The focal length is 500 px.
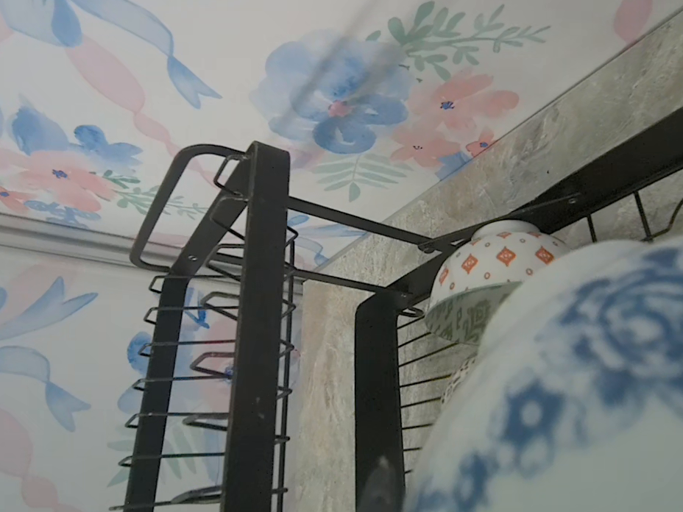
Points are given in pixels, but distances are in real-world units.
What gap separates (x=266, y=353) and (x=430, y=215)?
356 mm

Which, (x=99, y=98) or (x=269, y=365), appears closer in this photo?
(x=269, y=365)

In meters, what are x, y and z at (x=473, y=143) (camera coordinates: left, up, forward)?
(-0.135, 0.107, 0.484)

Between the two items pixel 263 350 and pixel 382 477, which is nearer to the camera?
pixel 382 477

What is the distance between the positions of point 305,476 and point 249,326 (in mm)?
523

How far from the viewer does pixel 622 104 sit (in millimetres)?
336

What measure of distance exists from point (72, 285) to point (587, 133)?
64.1cm

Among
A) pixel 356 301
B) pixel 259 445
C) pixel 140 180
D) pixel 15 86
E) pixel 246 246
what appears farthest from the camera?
pixel 356 301

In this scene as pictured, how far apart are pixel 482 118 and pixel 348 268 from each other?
0.290 m

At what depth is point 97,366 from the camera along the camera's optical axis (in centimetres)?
68.5

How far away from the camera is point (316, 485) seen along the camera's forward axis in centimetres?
64.7

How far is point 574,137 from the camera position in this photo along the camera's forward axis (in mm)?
371

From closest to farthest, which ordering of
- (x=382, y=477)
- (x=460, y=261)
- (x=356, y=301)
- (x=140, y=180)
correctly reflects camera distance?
(x=382, y=477), (x=460, y=261), (x=140, y=180), (x=356, y=301)

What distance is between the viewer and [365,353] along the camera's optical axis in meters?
0.480

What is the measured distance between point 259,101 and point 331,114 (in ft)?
0.212

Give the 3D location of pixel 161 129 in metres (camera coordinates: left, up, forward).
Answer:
(0.168, 0.115, 0.500)

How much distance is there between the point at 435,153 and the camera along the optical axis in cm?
50.7

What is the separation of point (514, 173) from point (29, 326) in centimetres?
59.2

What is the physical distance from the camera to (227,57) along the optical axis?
16.09 inches

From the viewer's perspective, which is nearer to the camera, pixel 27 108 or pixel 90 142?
pixel 27 108

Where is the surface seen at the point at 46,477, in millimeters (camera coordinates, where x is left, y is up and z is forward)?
(321, -230, 628)

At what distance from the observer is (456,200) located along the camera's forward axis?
0.493 m

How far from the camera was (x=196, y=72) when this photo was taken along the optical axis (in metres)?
0.425
